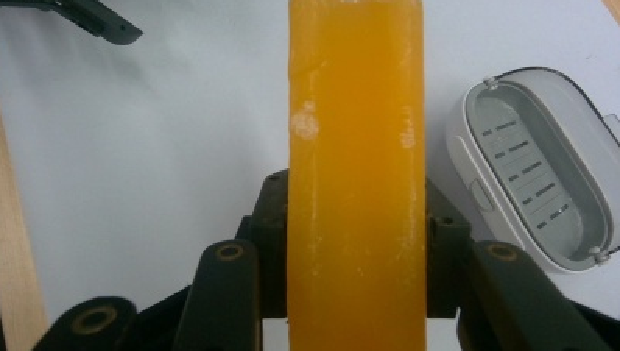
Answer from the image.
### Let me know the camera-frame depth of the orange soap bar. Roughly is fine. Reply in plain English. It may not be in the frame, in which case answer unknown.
The distance from the camera to the orange soap bar comes out to 3 inches.

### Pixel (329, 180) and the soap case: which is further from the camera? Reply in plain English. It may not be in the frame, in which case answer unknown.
Of the two, pixel (329, 180) and the soap case, the farther is the soap case.

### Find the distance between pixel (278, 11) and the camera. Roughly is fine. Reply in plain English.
Pixel (278, 11) has a depth from the camera of 11 inches.

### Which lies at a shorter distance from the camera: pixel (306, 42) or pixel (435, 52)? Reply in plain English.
Pixel (306, 42) and pixel (435, 52) differ in depth, and the closer of them is pixel (306, 42).

